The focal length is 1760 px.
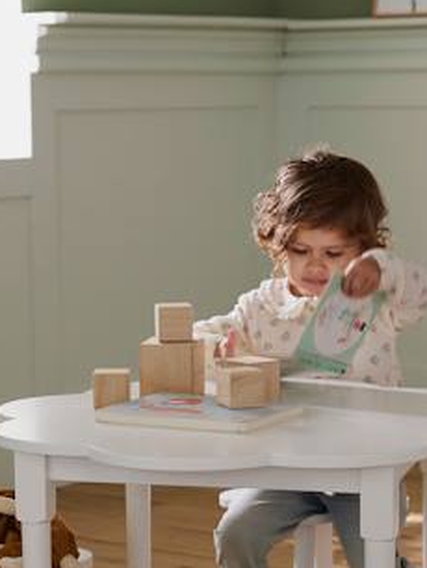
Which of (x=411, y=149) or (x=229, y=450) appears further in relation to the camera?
(x=411, y=149)

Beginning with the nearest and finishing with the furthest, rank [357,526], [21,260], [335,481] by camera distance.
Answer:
[335,481]
[357,526]
[21,260]

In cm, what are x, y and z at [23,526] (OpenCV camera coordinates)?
(-25, 32, 232)

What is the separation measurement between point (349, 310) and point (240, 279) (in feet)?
8.63

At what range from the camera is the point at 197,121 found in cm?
503

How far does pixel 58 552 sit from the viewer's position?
8.11 feet

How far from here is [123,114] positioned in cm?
477

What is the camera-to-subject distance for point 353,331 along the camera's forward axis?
8.69 ft

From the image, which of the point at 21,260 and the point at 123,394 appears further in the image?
the point at 21,260

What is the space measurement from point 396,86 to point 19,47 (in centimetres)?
116

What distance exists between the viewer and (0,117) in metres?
4.52

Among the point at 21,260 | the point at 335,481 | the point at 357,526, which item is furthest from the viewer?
the point at 21,260

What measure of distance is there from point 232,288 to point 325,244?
2441 millimetres

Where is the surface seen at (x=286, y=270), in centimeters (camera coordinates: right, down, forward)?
(12, -2, 289)

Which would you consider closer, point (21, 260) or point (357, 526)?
point (357, 526)

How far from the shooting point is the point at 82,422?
242 centimetres

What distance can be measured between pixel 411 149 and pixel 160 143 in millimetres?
726

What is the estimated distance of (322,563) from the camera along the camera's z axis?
307 cm

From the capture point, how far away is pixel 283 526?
8.86ft

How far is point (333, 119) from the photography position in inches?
205

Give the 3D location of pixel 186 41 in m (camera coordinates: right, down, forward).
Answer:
(-0.07, -0.66, 4.89)

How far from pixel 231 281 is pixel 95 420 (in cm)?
282

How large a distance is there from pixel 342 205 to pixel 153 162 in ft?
7.10
